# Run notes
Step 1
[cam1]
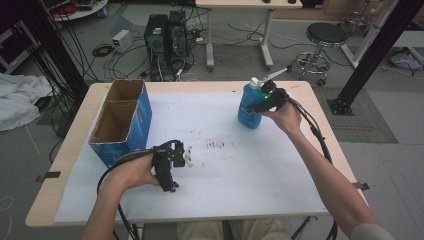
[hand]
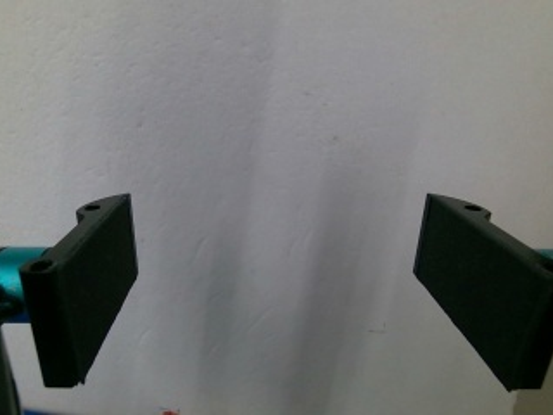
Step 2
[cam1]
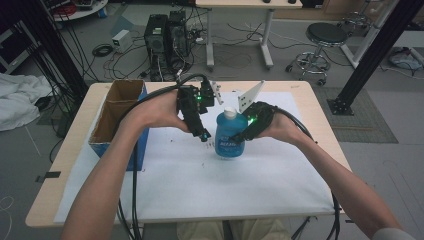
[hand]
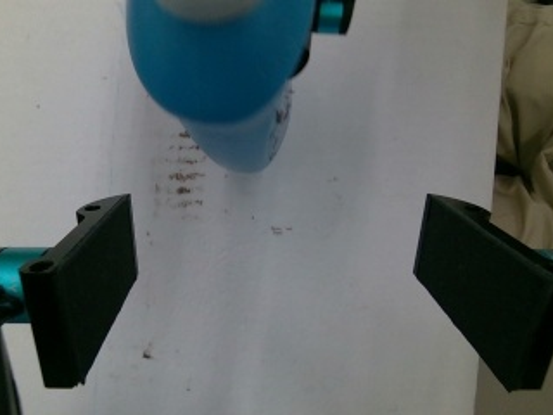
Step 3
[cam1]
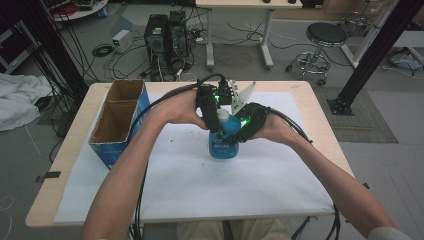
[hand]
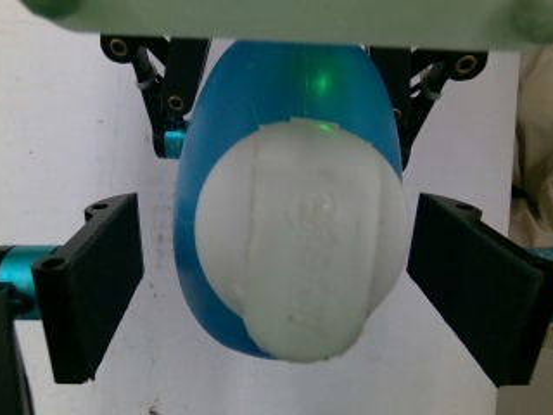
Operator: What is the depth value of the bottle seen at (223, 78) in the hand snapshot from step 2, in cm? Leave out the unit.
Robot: 9.3
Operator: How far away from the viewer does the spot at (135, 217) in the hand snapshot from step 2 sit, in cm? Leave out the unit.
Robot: 29.3
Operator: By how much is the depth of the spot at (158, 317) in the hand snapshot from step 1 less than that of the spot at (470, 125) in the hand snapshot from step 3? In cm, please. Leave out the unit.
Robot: 12.5
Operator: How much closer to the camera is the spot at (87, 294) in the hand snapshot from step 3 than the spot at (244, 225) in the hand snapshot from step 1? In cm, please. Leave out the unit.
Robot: 8.5
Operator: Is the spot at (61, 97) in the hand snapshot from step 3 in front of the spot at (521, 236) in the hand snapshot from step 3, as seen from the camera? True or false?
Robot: True
